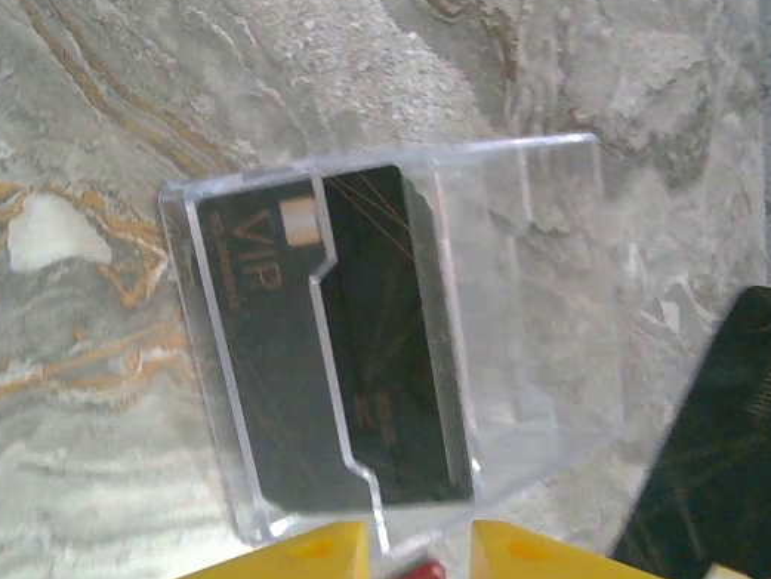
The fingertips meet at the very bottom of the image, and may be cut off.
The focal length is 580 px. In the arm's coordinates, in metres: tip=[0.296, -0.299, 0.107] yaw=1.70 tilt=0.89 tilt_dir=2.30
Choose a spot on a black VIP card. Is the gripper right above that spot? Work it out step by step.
Black VIP card: at (767, 482)
Going straight down, the gripper lands at: (178, 465)
Offset right in the image ~ 0.077 m
Offset up in the image ~ 0.003 m
Image right, in the arm's axes = (cos(yaw), sin(yaw)) = (cos(1.70), sin(1.70)) = (-0.129, 0.992)
Image up, in the arm's axes = (-sin(yaw), cos(yaw)) = (-0.992, -0.129)
Move = offset right * image right + offset up * image up = 0.077 * (-0.129, 0.992) + 0.003 * (-0.992, -0.129) = (-0.013, 0.076) m
Target = tip + move = (0.296, -0.299) + (-0.013, 0.076) = (0.283, -0.223) m
Length of the move = sqrt((-0.013)**2 + 0.076**2) = 0.077 m
Lined up (within 0.02 m)? 0.077 >= 0.02, so no
